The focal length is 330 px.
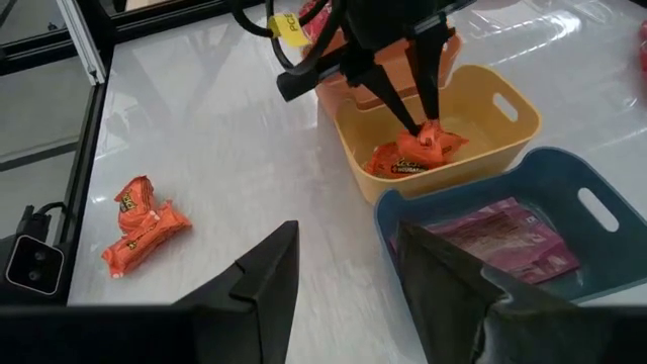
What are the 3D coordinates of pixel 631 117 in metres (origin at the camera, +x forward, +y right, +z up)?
(0.321, 0.303, 0.063)

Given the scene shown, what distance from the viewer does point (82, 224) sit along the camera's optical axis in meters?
0.328

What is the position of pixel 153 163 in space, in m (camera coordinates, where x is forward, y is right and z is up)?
(0.368, -0.190, 0.021)

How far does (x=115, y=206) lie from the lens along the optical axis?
1.105ft

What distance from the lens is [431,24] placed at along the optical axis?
226mm

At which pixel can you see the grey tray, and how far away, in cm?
[566, 182], 24.0 cm

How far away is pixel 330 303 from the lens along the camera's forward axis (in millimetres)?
252

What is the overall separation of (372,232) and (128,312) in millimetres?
258

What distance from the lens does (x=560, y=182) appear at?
243 mm

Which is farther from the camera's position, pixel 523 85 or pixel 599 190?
pixel 523 85

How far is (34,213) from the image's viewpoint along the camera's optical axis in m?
0.298

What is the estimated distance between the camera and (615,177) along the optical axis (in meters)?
0.284

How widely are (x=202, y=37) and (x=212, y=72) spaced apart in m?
0.106

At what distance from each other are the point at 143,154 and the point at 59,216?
0.103 metres

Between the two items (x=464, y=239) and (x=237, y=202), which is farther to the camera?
(x=237, y=202)

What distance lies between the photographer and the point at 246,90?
427 millimetres

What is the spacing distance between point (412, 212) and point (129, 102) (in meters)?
0.404

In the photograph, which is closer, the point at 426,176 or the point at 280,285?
the point at 280,285
